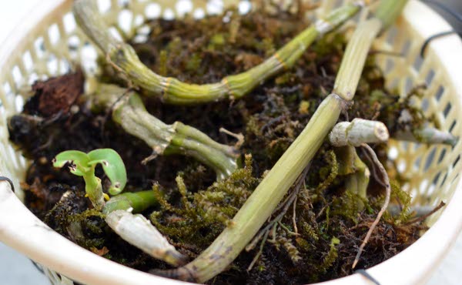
What distance separates the brown bark piece from the camera, in centimetres? Roughly is fine. Leave out the unit.
Answer:
28
which one is more distant the point at [288, 31] or the thick green stem at [165, 132]
Answer:
point at [288, 31]
The young green leaf at [110, 168] — depth, in centimetres? Roughly is fine. Leave out the unit.
Answer:
23
